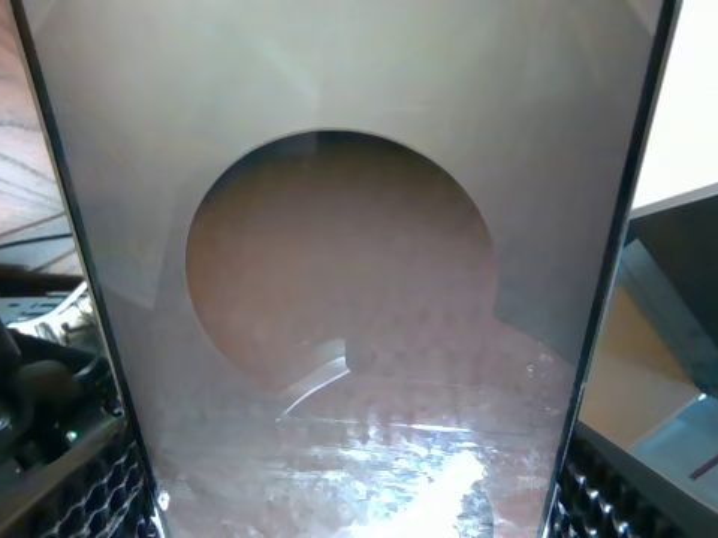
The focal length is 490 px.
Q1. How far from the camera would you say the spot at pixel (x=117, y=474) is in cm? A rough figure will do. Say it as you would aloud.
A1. eight centimetres

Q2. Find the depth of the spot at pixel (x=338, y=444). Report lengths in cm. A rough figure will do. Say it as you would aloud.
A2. nine centimetres

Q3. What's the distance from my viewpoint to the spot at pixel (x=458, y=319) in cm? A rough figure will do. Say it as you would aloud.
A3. eight centimetres

